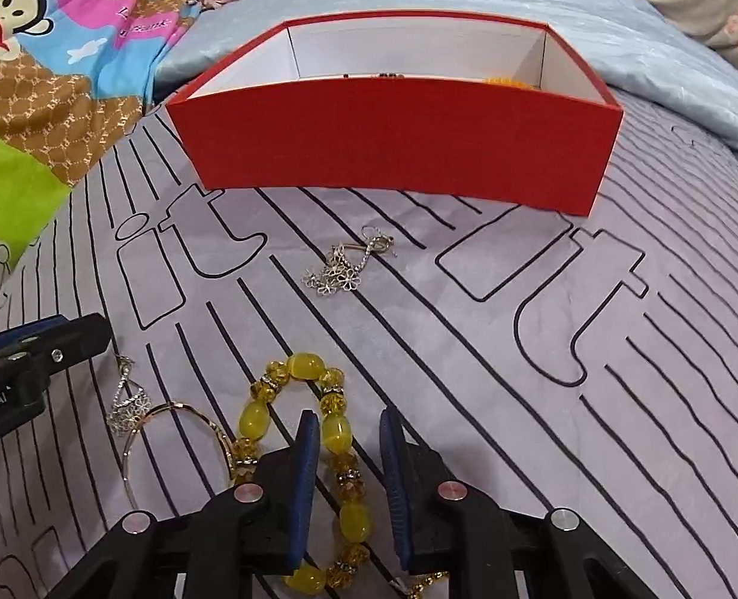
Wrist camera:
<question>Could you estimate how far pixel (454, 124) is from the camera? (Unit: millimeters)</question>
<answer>~149 millimetres.</answer>
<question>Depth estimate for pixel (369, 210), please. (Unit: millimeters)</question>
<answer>~184 millimetres.</answer>
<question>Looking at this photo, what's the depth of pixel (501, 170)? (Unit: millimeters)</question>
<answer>~163 millimetres.</answer>
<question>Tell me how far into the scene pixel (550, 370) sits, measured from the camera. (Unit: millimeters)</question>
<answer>~128 millimetres.</answer>
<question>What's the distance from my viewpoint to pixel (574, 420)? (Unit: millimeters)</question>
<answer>~116 millimetres.</answer>
